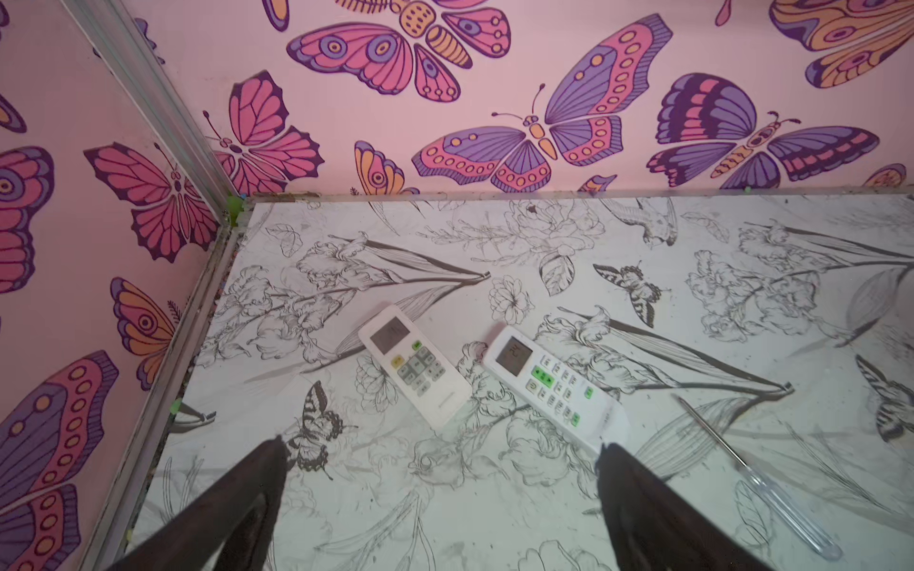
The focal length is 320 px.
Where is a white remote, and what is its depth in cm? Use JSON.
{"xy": [426, 377], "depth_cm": 33.0}
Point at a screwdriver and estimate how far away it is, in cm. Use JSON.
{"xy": [810, 532], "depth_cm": 27.9}
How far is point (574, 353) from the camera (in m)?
0.36
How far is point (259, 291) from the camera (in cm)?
40.0
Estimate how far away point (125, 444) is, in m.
0.34
